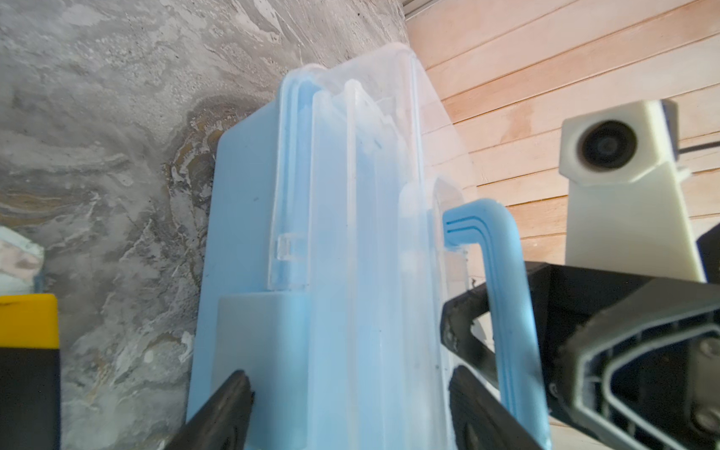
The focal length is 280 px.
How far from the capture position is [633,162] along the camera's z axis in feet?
0.425

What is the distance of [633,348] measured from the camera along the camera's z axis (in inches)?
3.56

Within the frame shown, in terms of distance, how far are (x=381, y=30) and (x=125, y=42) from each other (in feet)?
1.342

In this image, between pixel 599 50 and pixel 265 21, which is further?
pixel 599 50

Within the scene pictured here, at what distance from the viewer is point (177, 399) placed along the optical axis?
0.140 metres

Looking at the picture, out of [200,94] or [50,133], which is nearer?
[50,133]

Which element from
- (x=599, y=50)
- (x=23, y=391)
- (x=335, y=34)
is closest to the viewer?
(x=23, y=391)

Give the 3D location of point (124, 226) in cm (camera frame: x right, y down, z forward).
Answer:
(-11.2, 0.1, 13.1)

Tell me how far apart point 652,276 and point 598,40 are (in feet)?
1.877

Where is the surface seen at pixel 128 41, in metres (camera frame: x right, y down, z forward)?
(-0.121, -0.089, 0.143)

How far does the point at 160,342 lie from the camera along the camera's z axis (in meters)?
0.137

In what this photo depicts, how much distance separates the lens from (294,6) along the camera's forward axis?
26.8 centimetres

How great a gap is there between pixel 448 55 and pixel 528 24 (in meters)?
0.149

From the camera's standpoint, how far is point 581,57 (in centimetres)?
52.0

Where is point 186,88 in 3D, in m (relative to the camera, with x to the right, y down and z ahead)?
(-0.104, -0.076, 0.166)

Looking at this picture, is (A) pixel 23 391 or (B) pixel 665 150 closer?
(A) pixel 23 391

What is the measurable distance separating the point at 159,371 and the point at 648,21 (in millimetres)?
759

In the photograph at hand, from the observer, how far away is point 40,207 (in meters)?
0.108

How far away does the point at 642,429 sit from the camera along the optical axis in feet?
0.301

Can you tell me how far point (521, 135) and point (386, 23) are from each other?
330mm

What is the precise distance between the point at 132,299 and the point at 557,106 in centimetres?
67.6

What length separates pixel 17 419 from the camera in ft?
0.281

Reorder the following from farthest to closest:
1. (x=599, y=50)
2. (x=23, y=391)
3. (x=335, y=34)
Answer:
(x=599, y=50), (x=335, y=34), (x=23, y=391)
